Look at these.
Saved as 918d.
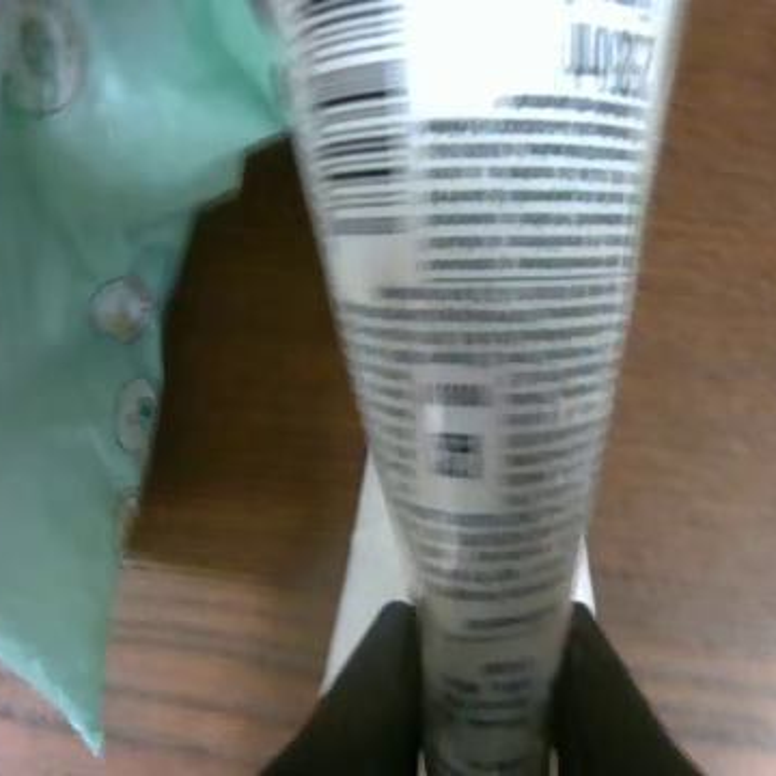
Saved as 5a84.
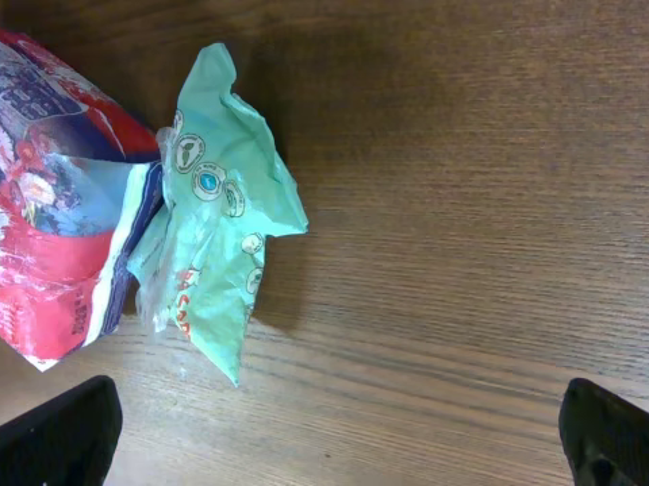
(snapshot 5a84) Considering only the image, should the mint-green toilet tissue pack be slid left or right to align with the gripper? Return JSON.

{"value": "right"}

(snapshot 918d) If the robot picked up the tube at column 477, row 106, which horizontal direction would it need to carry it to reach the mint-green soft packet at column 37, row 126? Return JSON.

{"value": "left"}

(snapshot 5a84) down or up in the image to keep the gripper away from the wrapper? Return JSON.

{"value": "down"}

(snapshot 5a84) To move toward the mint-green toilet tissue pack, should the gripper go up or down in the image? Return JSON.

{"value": "up"}

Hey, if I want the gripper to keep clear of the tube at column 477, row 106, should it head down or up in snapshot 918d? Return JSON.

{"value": "down"}

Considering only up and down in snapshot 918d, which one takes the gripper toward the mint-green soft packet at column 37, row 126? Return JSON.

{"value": "up"}

